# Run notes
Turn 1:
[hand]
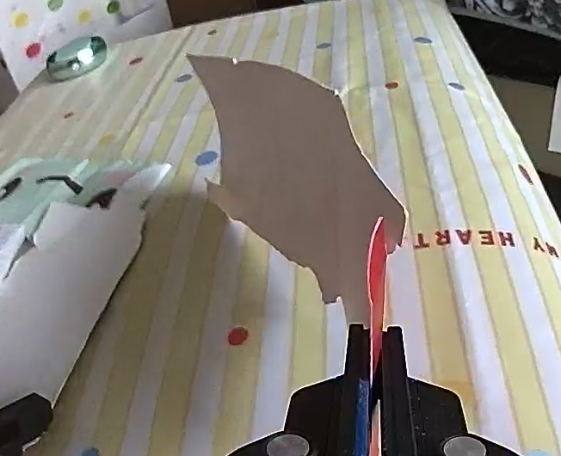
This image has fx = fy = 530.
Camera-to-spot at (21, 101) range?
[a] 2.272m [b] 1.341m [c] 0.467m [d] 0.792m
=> c
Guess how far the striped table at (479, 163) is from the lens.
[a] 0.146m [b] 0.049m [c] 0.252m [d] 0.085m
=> c
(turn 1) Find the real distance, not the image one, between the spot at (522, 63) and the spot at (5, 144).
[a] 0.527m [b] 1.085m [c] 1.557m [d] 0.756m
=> a
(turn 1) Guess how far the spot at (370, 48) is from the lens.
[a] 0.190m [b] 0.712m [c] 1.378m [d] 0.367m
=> d
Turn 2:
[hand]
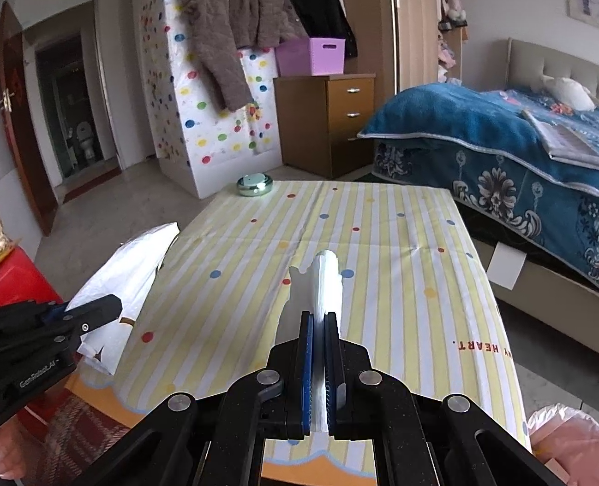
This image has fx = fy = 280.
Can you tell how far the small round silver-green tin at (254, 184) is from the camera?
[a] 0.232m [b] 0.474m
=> b
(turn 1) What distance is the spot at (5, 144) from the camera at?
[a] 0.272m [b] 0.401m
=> b
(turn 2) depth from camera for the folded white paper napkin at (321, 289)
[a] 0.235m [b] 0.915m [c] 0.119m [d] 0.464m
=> c
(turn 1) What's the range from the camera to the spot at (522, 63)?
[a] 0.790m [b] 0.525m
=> b
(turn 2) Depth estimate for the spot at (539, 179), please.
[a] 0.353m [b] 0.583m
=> a
